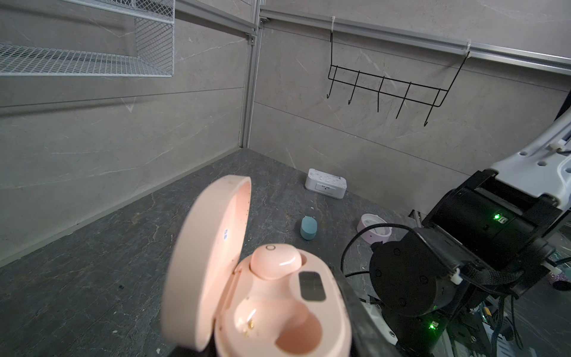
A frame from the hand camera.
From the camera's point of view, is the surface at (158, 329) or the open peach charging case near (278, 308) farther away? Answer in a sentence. In terms of distance to the camera, between the open peach charging case near (278, 308) and the surface at (158, 329) the larger belongs to the surface at (158, 329).
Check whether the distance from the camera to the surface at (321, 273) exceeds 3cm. Yes.
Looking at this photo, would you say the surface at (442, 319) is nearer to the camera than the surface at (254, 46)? Yes.
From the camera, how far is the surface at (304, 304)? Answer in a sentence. The camera is separated from the surface at (304, 304) by 6.1cm.
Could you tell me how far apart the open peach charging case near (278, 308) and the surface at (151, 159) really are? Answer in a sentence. The straight-line distance between the open peach charging case near (278, 308) and the surface at (151, 159) is 59.7cm.
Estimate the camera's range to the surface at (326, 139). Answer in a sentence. The camera is separated from the surface at (326, 139) by 78.5cm.
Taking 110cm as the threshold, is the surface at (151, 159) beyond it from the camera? No.
